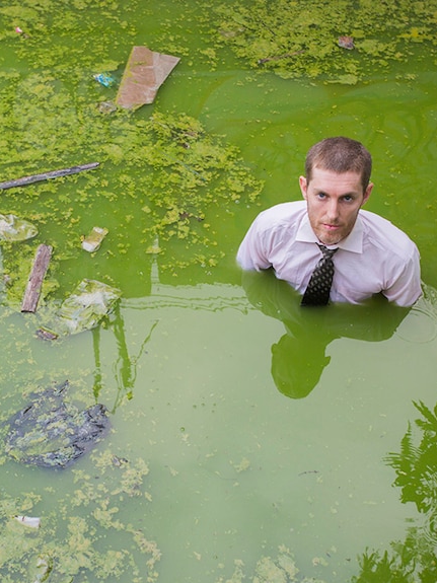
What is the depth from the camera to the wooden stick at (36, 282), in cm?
303.5
